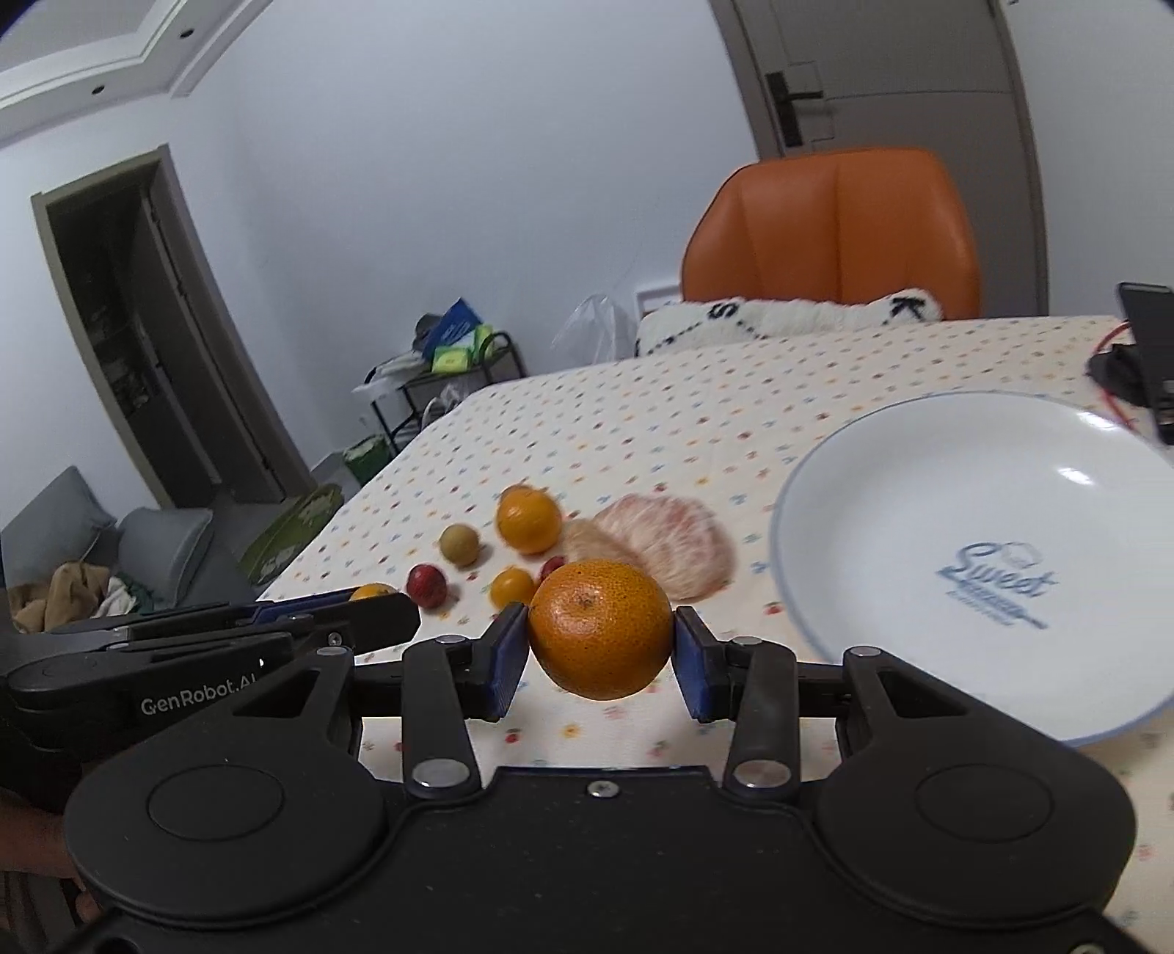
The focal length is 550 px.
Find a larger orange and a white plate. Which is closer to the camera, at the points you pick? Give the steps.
Larger orange: at (601, 617), depth ≈ 12.4 cm
White plate: at (988, 538), depth ≈ 20.7 cm
Compare the depths: 12.4 < 20.7
Closer to the camera: larger orange
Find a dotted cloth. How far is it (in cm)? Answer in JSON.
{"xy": [715, 425], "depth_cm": 38.2}
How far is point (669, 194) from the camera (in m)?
1.521
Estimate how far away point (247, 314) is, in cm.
222.5
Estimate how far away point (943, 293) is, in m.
0.551
